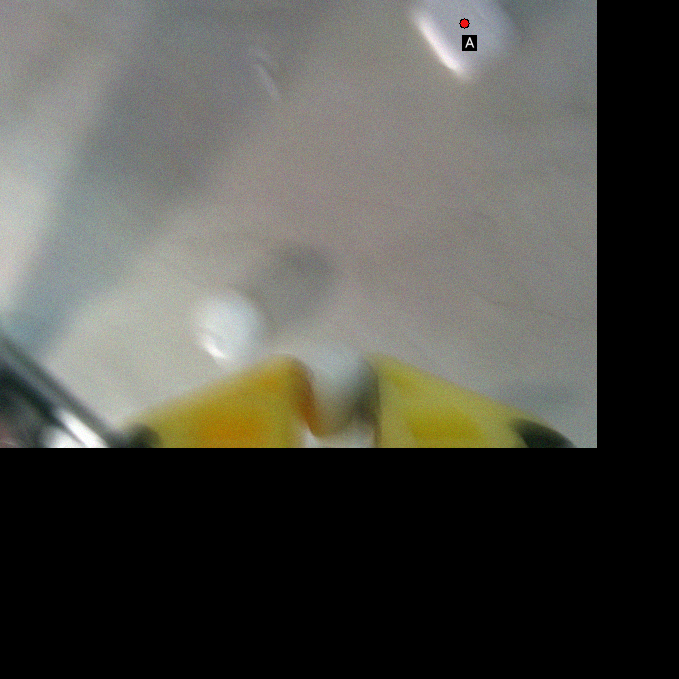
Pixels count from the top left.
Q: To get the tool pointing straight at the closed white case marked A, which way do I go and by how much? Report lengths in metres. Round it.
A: Adjust 0.08 m right and 0.07 m up.
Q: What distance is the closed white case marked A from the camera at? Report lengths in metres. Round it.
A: 0.26 m or so.
